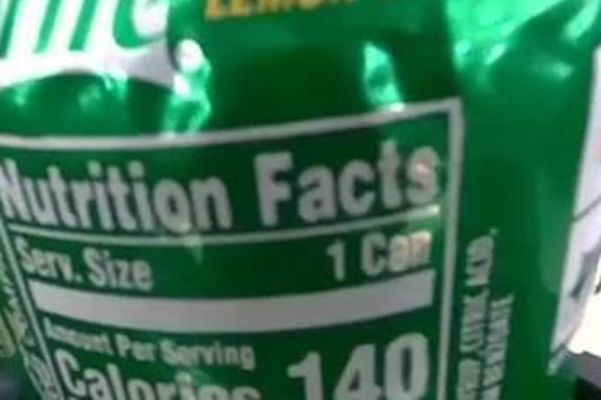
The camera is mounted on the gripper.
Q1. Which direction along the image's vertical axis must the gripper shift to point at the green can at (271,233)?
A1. Up.

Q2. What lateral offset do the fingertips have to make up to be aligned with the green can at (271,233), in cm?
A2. 0.9 cm to the left.

